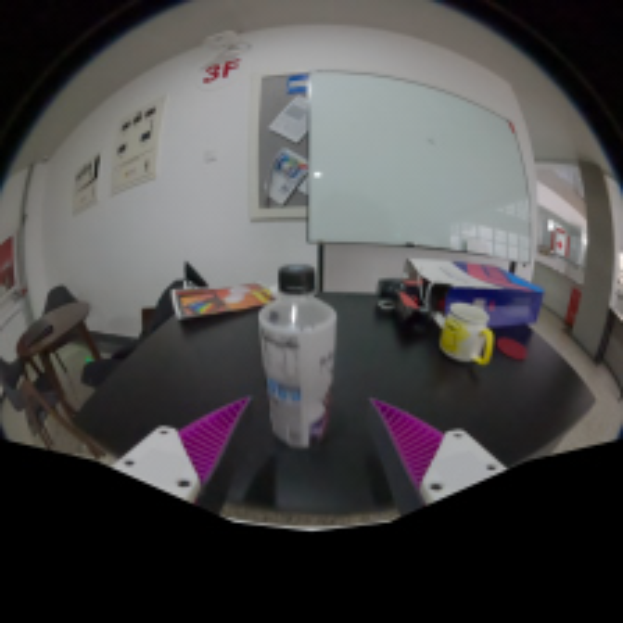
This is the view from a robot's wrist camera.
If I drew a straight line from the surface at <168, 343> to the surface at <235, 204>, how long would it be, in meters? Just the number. 1.135
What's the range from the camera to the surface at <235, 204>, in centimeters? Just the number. 131.0
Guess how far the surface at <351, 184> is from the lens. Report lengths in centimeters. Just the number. 87.3
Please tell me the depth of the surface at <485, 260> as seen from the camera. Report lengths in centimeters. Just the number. 130.0
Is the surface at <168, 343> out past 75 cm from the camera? Nope
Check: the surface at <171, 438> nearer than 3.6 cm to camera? Nope
